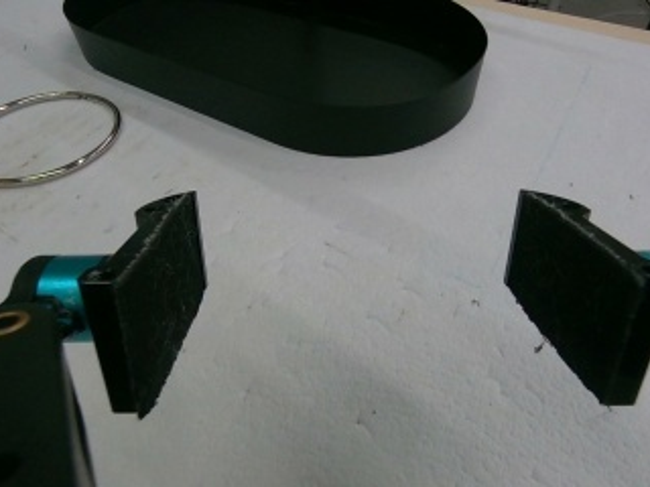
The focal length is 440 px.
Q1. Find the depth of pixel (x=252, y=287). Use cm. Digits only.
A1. 17.6

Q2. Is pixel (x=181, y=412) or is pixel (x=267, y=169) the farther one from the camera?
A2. pixel (x=267, y=169)

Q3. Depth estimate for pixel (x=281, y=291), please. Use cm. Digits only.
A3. 17.4

